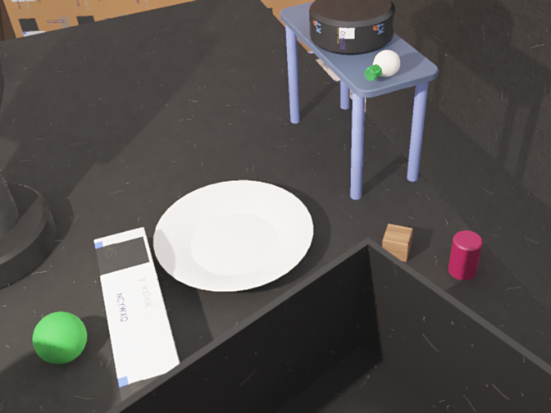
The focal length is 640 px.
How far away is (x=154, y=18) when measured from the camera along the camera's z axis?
104.8 centimetres

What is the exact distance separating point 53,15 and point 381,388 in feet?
8.290

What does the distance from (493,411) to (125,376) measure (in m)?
0.264

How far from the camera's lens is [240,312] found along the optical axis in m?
0.572

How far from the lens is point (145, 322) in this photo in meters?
0.519

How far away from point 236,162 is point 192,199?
0.095 m

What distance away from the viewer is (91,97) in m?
0.871

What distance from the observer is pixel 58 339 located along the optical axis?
0.515 meters

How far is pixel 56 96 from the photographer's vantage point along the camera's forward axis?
2.882 ft

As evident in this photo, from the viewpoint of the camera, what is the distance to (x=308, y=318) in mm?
455

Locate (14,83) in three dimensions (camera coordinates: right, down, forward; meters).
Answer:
(-0.372, -0.176, 0.913)

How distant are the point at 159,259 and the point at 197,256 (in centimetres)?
4.0

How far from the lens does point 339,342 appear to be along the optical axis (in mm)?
504

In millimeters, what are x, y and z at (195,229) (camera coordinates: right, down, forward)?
(-81, 24, 650)

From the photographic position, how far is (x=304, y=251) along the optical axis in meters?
0.595

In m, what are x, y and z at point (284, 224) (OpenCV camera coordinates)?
(0.009, 0.018, 0.643)

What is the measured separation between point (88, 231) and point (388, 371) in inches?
13.39

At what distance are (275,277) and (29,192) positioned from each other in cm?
28.2
